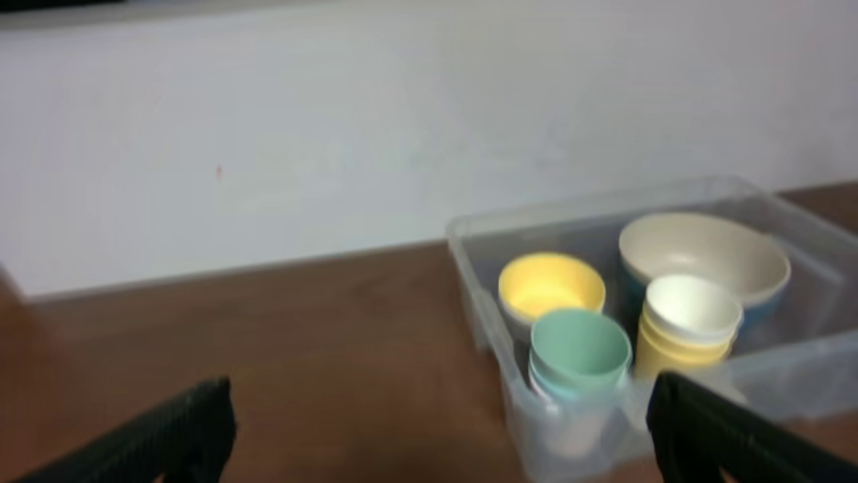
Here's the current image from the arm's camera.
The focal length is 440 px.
Q1. Work out how far left or right the container at column 787, row 373 is from the claw.
A1. 11.0 inches right

Q2. Still short of the container at column 787, row 373 after the jaws advance 3 inches straight ahead? True or false?
A2. True

